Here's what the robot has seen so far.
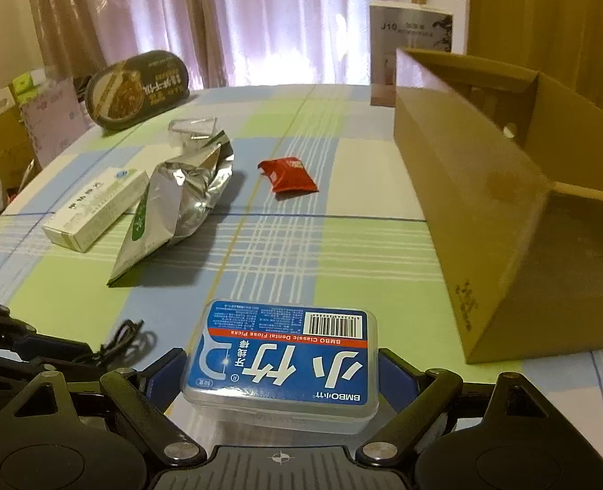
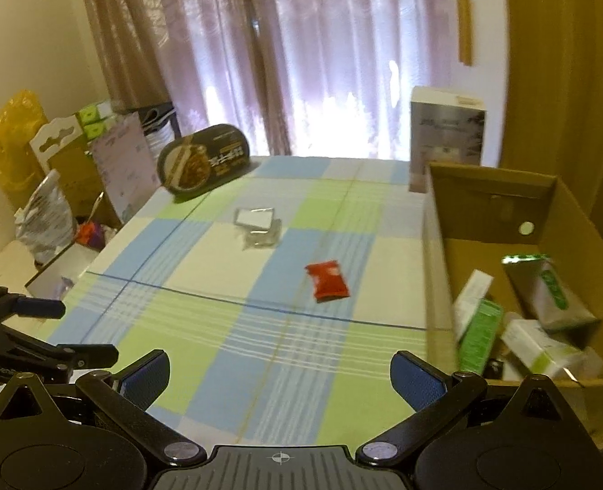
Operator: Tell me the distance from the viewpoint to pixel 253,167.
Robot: 77.7 cm
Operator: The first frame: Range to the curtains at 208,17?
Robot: 117.9 cm
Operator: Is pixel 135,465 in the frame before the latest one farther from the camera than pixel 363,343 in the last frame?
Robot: no
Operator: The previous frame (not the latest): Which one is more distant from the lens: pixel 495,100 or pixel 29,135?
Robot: pixel 29,135
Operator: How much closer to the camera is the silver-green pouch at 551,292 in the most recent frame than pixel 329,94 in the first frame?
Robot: 27.8 cm
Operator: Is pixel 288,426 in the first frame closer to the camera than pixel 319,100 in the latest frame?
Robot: yes
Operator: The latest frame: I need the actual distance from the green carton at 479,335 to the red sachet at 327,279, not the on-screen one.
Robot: 21.2 cm
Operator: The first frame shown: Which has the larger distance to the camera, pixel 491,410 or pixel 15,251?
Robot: pixel 15,251
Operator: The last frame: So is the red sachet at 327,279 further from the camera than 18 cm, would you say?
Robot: yes
